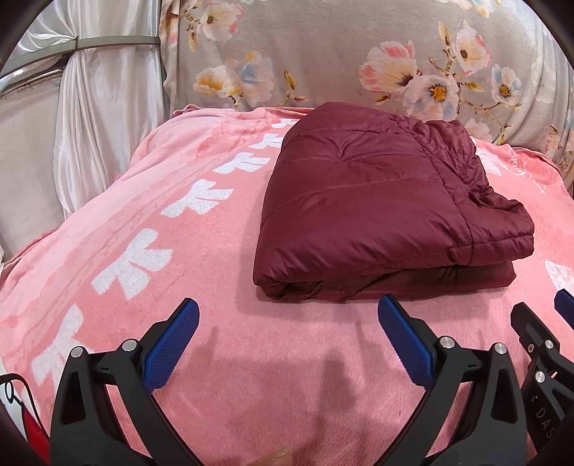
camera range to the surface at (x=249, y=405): 11 cm
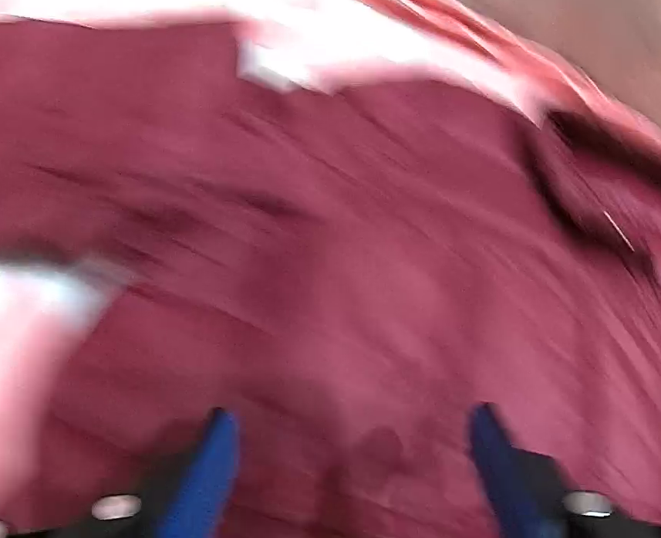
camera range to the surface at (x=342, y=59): 32 cm
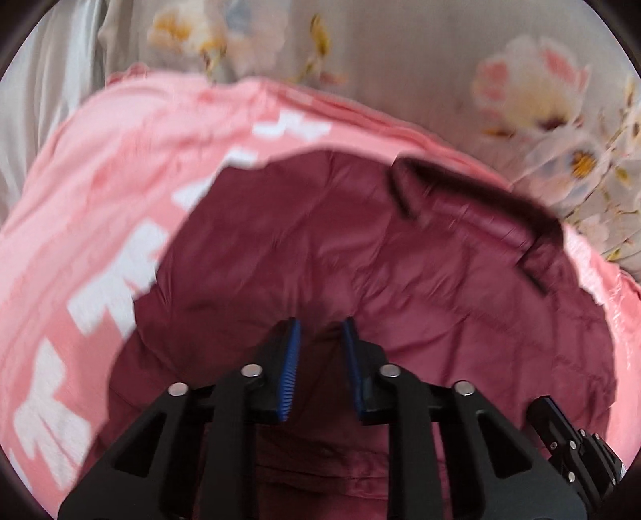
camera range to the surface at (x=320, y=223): 19 cm
